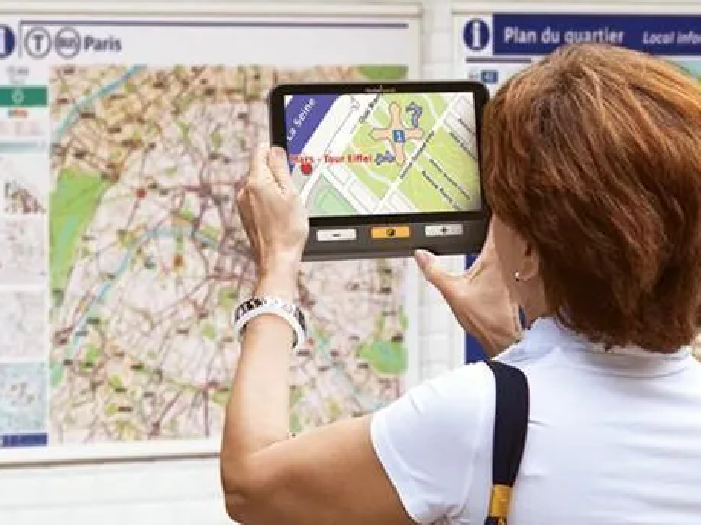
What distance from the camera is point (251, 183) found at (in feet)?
8.00

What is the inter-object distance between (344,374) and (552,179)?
4213 millimetres

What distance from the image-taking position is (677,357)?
7.75 feet

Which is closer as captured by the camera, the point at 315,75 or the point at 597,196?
the point at 597,196

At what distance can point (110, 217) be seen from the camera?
6135mm

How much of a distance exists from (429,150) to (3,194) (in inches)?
142

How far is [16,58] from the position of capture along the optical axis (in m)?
6.03

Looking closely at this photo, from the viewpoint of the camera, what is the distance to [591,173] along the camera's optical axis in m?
2.20

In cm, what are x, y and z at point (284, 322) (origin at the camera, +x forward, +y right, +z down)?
(236, -7, 7)

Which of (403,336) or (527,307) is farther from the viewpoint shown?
(403,336)

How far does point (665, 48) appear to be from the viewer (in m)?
6.74

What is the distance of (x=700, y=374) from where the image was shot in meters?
2.40

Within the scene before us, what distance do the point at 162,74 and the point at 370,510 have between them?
13.2 ft

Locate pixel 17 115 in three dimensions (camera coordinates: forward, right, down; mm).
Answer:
(6029, -930, -412)

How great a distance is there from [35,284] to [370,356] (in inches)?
40.4

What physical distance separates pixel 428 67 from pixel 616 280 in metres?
4.28

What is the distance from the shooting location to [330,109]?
8.50ft

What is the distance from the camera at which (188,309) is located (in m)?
6.22

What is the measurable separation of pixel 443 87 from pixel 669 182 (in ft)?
1.54

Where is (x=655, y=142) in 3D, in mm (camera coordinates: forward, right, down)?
(2199, 309, -121)

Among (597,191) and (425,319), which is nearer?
(597,191)
